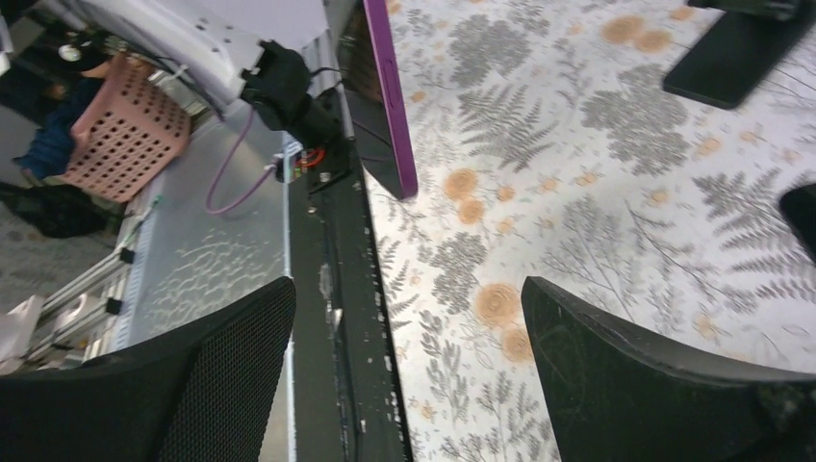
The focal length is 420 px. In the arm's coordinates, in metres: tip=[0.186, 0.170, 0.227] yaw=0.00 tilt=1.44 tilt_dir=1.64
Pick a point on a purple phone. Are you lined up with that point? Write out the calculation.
Purple phone: pixel (386, 163)
Spot straight below the gripper: (556, 393)
Offset right in the picture ≈ -0.011 m
Offset up in the picture ≈ 0.062 m
Picture right, in the arm's axes = (cos(yaw), sin(yaw)) = (cos(0.00), sin(0.00)) = (1.000, 0.000)
Picture up, in the arm's axes = (-sin(yaw), cos(yaw)) = (0.000, 1.000)
Move = offset right × picture right + offset up × picture up = -0.011 × (1.000, 0.000) + 0.062 × (0.000, 1.000) = (-0.011, 0.062) m
Target = tip + move = (0.186, 0.170) + (-0.011, 0.062) = (0.175, 0.232) m
Distance to move = √((-0.011)² + 0.062²) = 0.063 m
Lined up (within 0.02 m)? 0.063 ≥ 0.02, so no
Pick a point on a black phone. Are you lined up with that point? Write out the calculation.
Black phone: pixel (797, 202)
Spot straight below the gripper: (556, 393)
Offset right in the picture ≈ 0.188 m
Offset up in the picture ≈ 0.108 m
Picture right, in the arm's axes = (cos(yaw), sin(yaw)) = (cos(0.00), sin(0.00)) = (1.000, 0.000)
Picture up, in the arm's axes = (-sin(yaw), cos(yaw)) = (0.000, 1.000)
Move = offset right × picture right + offset up × picture up = 0.188 × (1.000, 0.000) + 0.108 × (0.000, 1.000) = (0.188, 0.108) m
Target = tip + move = (0.186, 0.170) + (0.188, 0.108) = (0.374, 0.278) m
Distance to move = √(0.188² + 0.108²) = 0.217 m
Lined up (within 0.02 m)? 0.217 ≥ 0.02, so no
